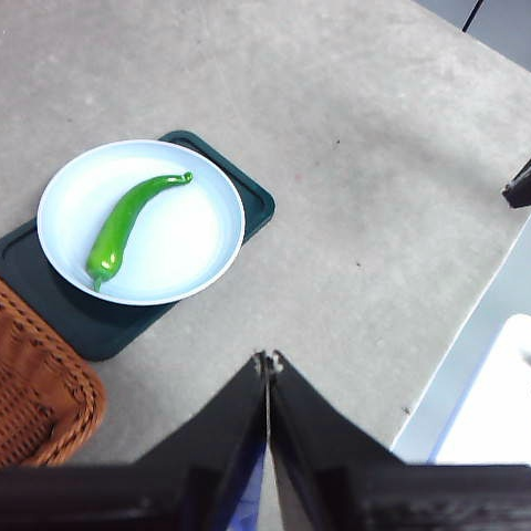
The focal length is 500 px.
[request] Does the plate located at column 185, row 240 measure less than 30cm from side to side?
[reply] yes
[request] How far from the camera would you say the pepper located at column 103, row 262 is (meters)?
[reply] Around 0.475m.
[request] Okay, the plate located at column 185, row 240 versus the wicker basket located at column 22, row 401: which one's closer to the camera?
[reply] It's the wicker basket.
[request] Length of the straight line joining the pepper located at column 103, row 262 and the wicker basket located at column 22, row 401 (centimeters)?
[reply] ~13.7cm
